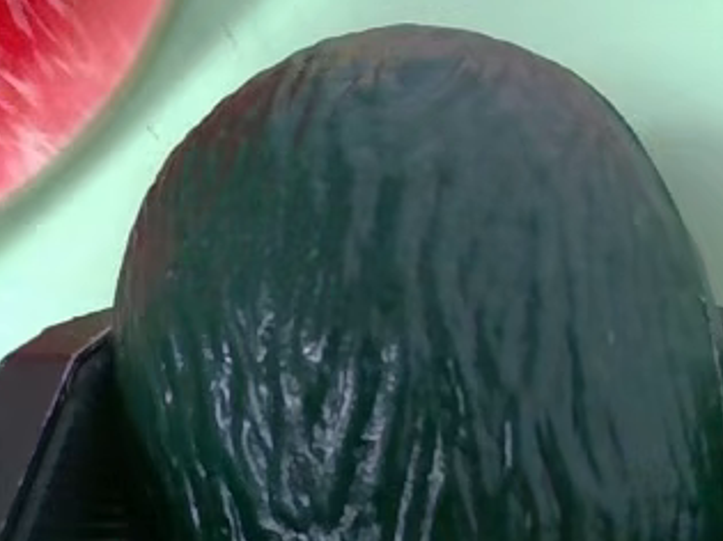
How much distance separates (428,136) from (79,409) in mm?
36

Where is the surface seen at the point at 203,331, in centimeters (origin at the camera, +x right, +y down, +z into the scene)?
(-1.2, 0.5, 6.9)

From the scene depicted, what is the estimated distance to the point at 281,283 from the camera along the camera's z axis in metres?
0.07

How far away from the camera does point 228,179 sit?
0.07 m

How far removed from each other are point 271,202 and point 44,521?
0.096 feet

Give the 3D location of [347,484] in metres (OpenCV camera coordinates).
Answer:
(-0.001, 0.015, 0.064)

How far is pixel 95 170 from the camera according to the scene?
133mm

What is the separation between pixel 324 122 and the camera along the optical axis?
74 mm

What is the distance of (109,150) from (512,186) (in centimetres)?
8.1

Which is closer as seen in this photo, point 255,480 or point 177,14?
point 255,480

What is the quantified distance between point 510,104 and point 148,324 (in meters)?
0.04

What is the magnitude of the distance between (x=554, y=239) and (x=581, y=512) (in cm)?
2.0

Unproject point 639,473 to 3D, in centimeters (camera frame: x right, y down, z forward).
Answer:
(1.9, 1.4, 6.5)

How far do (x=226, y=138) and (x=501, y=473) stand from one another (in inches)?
1.42

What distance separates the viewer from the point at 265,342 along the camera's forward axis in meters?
0.07

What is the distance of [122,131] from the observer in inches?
5.30

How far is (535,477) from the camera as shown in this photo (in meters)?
0.06

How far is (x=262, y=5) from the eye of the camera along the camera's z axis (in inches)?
5.40

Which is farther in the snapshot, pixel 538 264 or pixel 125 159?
pixel 125 159

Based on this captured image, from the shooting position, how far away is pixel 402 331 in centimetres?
6.5
